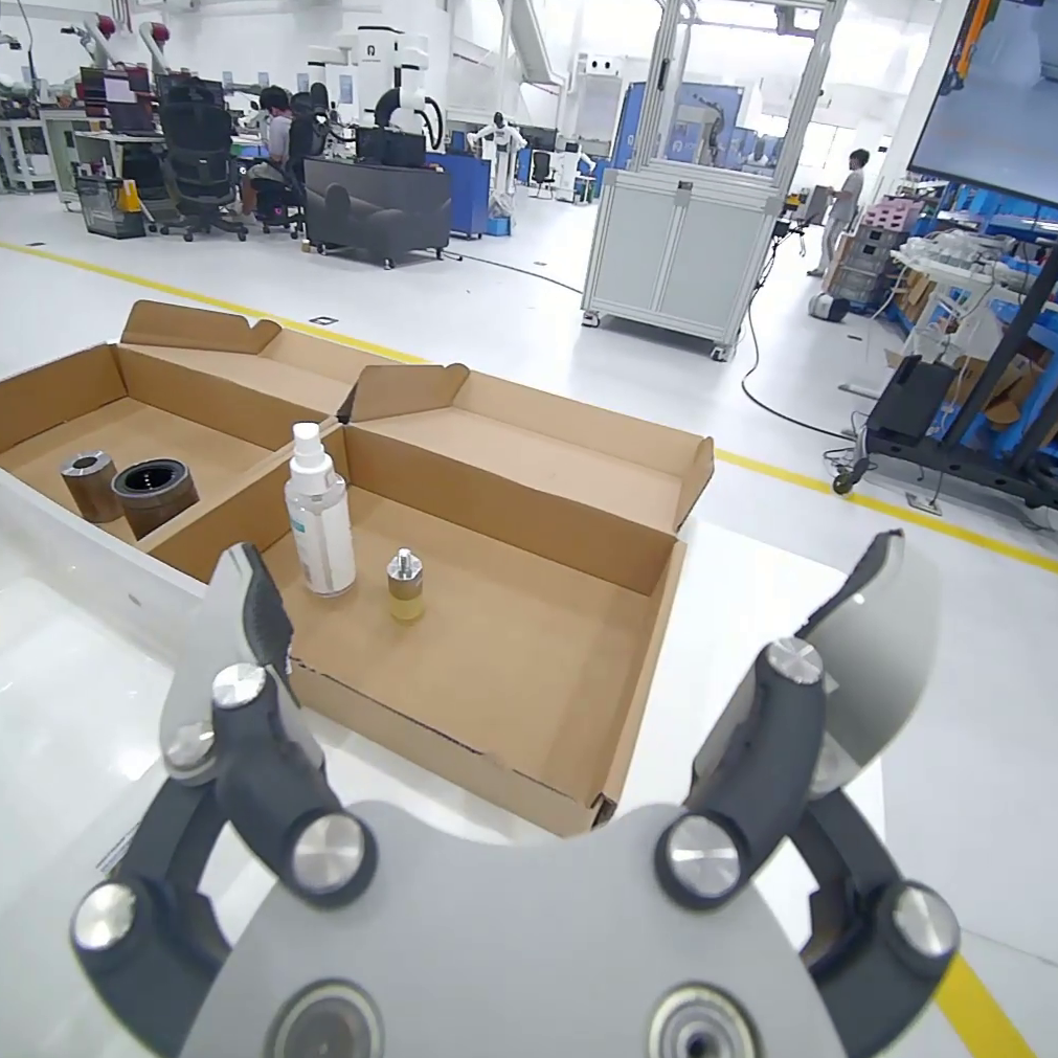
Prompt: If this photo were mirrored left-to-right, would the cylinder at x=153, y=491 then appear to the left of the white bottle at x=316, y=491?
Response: No.

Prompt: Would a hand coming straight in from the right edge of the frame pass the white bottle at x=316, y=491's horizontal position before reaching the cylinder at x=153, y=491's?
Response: Yes.

